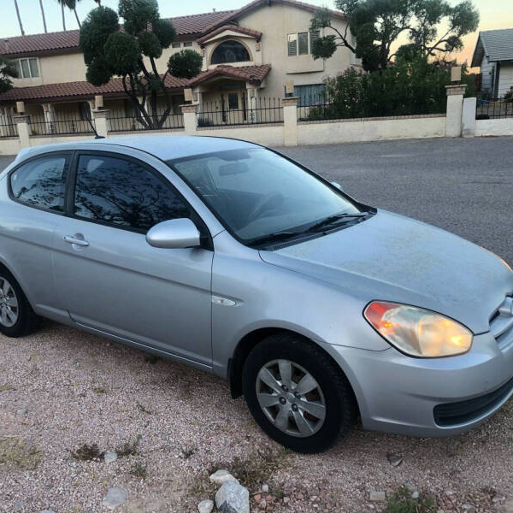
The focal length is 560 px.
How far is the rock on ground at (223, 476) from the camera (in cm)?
281.8
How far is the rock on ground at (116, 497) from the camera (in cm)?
274.4
